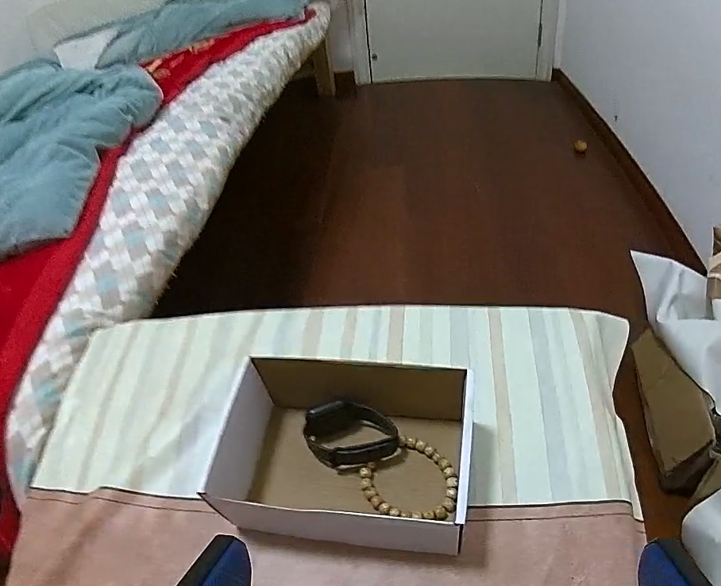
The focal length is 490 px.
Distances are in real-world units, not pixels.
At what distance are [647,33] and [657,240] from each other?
2.185ft

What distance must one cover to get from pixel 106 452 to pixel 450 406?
1.104ft

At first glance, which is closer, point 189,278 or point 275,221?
point 189,278

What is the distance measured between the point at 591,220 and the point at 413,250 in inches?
21.01

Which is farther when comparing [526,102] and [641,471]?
[526,102]

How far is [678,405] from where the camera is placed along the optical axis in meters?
0.66

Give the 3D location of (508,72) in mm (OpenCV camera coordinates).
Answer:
(664, -1121, 2175)

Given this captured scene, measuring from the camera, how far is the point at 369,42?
6.960ft

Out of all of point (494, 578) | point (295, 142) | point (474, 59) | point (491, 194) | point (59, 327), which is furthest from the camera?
point (474, 59)

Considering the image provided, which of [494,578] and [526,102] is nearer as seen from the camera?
[494,578]

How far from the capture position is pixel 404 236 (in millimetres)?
1325

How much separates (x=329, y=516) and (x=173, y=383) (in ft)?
0.85

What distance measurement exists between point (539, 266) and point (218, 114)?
0.84m

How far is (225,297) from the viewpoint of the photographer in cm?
124.5

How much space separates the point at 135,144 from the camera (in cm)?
85.4

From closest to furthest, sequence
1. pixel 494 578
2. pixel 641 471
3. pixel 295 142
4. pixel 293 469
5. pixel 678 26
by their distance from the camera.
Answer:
pixel 494 578 → pixel 293 469 → pixel 641 471 → pixel 678 26 → pixel 295 142

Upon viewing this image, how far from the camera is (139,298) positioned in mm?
624

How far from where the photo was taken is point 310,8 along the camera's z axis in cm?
166.6

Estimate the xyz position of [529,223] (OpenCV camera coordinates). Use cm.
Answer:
(46.1, -20.8, 131.3)

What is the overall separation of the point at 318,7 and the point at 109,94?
1.11 meters

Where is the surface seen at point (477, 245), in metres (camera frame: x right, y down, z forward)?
(0.302, -0.129, 1.262)

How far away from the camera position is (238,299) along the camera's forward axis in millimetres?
1229

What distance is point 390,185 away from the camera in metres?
1.52
